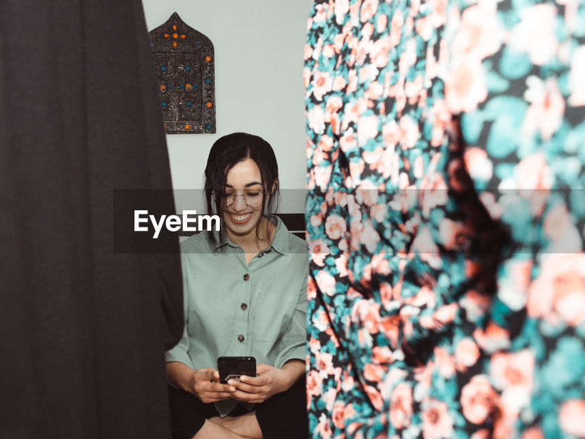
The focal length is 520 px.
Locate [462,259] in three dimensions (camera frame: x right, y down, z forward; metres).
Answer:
(0.16, 0.04, 0.51)

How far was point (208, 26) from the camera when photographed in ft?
6.91

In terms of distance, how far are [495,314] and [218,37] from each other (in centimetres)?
191

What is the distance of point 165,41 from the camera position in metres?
2.05

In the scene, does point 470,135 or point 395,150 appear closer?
point 470,135

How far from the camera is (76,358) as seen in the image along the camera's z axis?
0.45 m

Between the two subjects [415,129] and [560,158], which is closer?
[560,158]

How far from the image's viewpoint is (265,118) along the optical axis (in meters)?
2.14

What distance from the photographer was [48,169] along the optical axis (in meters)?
0.46

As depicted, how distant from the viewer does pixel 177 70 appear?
2061 mm

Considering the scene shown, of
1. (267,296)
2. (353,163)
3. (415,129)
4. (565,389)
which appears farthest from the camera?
(267,296)

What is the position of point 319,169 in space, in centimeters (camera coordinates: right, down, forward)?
(4, -7, 78)

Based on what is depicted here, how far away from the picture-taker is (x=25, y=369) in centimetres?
36

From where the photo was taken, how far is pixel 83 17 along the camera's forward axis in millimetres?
533

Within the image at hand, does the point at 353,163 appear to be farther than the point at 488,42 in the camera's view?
Yes

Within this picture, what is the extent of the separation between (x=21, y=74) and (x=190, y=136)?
1676 millimetres

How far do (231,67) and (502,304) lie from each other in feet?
6.09

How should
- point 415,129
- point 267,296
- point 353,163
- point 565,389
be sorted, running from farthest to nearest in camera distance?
point 267,296
point 353,163
point 415,129
point 565,389

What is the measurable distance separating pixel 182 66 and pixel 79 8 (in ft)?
5.32

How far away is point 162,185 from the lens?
586 millimetres

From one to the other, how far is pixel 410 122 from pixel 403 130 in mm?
15

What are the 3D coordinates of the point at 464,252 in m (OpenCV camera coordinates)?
(0.16, 0.03, 0.50)

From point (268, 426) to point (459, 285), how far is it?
0.77m
